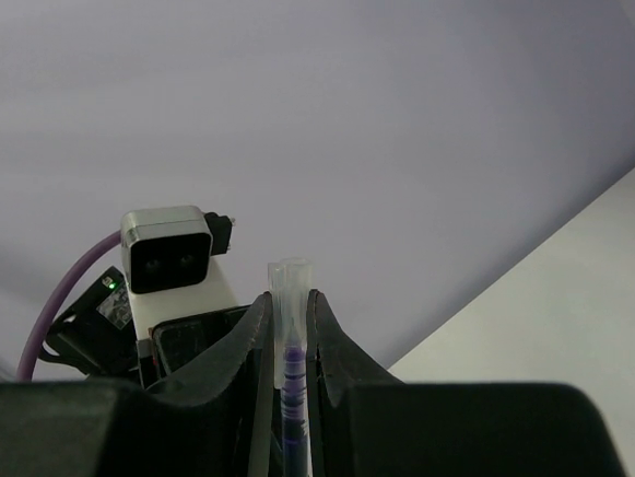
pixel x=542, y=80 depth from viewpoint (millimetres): 585
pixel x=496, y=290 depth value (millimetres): 637
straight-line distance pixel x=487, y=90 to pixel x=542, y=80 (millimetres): 74
